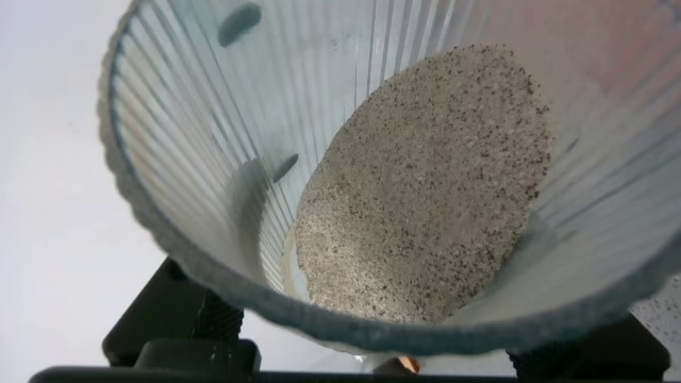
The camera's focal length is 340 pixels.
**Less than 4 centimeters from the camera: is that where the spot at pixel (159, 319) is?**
No

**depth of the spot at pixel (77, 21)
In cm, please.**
Approx. 26.3 centimeters

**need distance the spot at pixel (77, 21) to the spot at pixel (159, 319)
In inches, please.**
Approx. 11.5 inches

